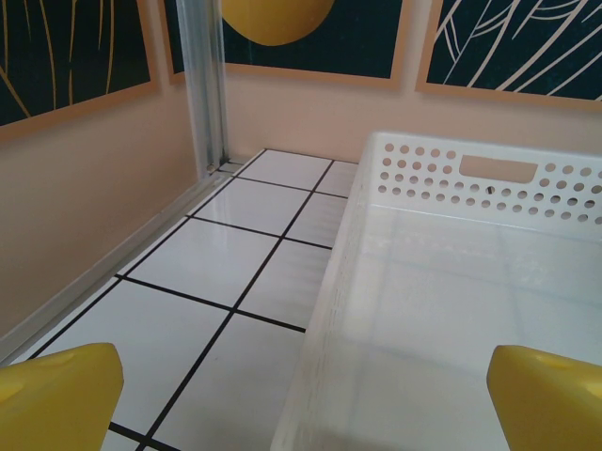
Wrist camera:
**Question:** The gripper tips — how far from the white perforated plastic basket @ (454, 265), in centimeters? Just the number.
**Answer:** 26.4

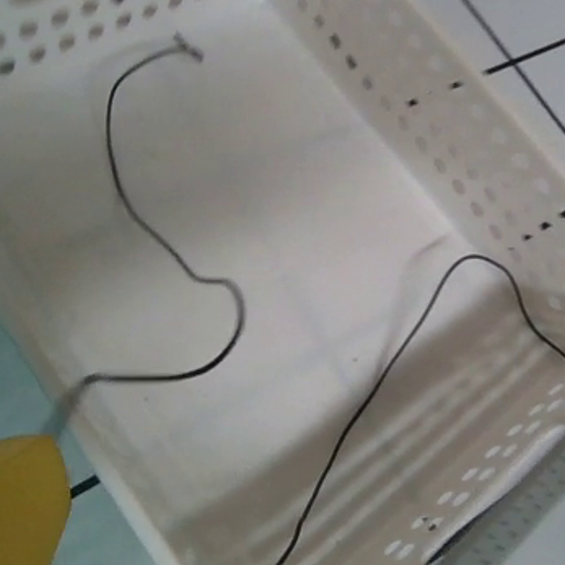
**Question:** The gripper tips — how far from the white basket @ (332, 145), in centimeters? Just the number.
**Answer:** 26.5

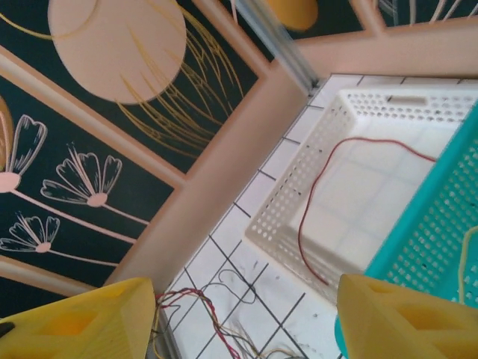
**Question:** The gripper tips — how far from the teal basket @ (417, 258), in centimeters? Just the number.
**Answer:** 31.2

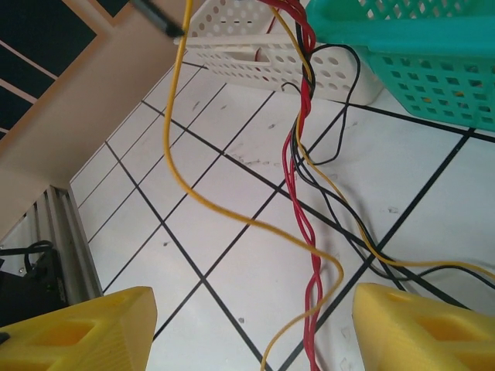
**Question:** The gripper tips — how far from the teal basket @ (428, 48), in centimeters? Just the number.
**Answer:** 11.8

